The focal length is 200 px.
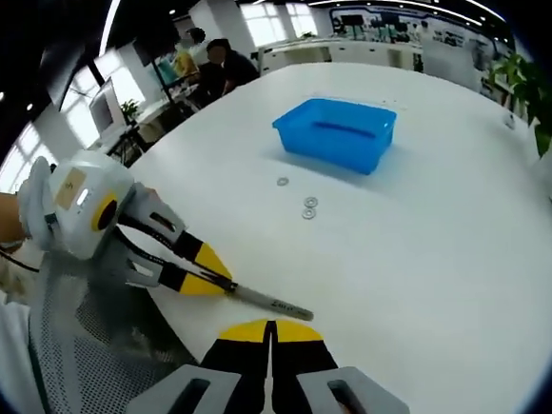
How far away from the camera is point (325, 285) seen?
0.171 meters

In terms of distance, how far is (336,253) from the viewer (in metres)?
0.189

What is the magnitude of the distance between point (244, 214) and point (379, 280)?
0.178m

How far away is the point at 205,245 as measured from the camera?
17.8 centimetres

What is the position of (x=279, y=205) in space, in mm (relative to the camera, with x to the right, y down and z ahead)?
(4, -2, 253)

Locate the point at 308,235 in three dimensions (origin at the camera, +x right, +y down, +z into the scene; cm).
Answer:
(3.5, 3.0, 21.2)

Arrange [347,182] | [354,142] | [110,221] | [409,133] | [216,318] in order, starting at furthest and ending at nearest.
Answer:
[409,133], [347,182], [354,142], [216,318], [110,221]

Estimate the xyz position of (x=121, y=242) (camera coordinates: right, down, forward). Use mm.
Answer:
(-130, 27, 132)

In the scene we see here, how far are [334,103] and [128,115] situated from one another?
318.6 centimetres

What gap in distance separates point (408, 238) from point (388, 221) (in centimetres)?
3.0

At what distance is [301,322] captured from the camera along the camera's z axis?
0.506 feet

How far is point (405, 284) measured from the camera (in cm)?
14.7

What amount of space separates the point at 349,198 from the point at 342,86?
480 millimetres

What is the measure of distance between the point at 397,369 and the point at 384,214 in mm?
161

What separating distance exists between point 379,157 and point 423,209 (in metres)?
0.091

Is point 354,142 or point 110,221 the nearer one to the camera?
point 110,221

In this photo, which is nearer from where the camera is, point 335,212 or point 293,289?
point 293,289

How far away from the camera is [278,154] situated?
1.086 ft

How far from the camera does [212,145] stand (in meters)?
0.437

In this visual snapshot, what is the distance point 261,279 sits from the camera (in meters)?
0.192

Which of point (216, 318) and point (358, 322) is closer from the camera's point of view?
point (358, 322)

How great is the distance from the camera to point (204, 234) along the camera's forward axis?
0.837 feet

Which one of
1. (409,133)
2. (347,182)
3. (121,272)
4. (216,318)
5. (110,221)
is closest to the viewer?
(110,221)
